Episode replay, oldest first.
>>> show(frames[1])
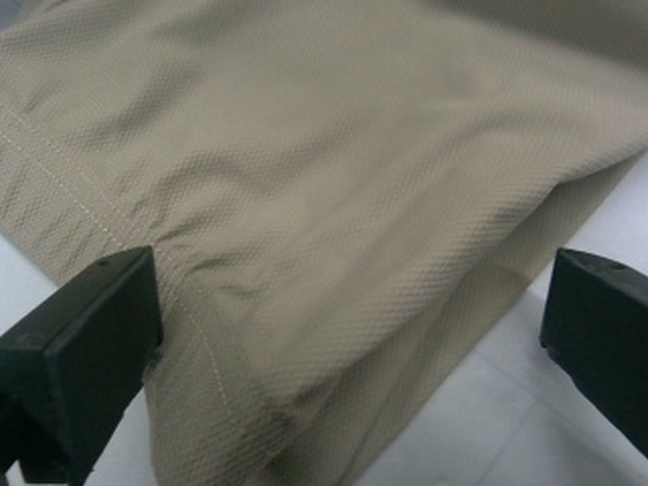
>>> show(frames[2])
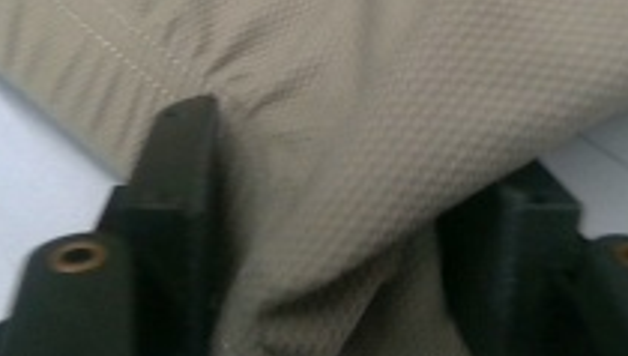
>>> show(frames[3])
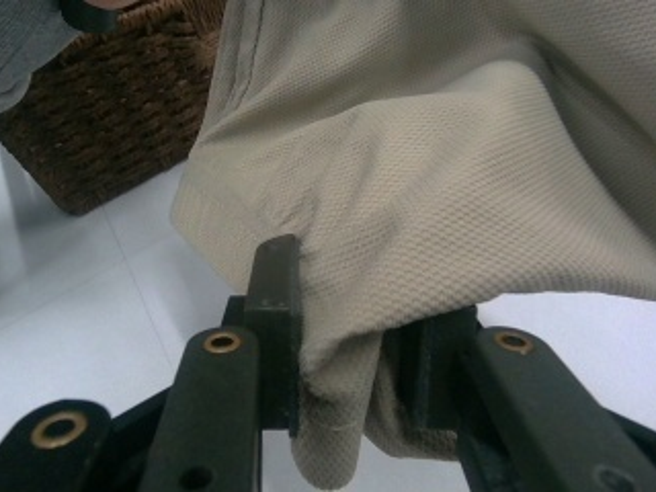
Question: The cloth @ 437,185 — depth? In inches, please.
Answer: I'd estimate 3.3in.

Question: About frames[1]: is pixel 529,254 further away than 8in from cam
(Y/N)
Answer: N.

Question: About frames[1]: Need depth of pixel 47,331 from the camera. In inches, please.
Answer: Looks like 2.4in.

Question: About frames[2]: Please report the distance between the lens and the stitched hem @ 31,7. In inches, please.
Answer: Around 5.5in.

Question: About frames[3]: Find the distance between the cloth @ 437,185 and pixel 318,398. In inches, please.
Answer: Looks like 1.8in.

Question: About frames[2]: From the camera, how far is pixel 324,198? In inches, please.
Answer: Roughly 3.1in from the viewpoint.

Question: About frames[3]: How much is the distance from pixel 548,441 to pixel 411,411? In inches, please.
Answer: 1.3in

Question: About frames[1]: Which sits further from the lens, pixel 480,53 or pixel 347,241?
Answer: Pixel 480,53 is the more distant one.

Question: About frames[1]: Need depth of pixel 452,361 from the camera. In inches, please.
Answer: Maybe 4.2in.

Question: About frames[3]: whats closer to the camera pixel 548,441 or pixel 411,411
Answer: Pixel 548,441, I think.

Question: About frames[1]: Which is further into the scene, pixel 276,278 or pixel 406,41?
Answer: The more distant is pixel 406,41.

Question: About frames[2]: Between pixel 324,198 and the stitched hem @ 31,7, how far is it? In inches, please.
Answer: About 3.9in, straight-line.

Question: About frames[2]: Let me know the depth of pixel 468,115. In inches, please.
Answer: Approximately 3.0in.

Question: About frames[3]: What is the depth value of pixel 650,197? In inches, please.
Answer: Looks like 3.5in.

